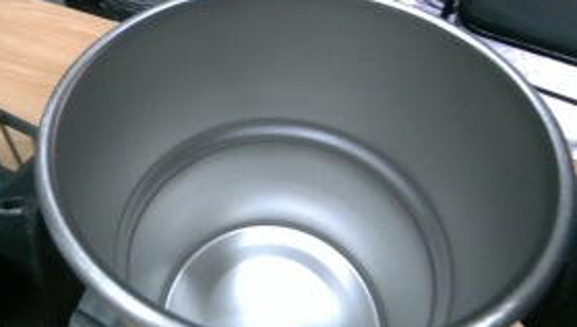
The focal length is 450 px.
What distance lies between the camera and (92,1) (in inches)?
58.22

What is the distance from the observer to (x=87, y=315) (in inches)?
9.02

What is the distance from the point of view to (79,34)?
18.07 inches

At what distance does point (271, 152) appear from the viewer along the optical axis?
0.124m

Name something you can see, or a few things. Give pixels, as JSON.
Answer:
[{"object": "steel cup", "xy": [302, 183]}]

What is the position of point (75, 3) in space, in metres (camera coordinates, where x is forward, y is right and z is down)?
(1.454, -0.745, -0.560)

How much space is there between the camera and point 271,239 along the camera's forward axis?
0.440ft

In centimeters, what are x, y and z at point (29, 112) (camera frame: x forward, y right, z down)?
(36.9, -22.9, -4.4)

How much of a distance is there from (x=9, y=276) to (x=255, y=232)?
0.247 feet

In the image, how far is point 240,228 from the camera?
133 mm

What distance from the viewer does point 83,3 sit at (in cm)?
145.8

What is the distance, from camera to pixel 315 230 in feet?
0.439
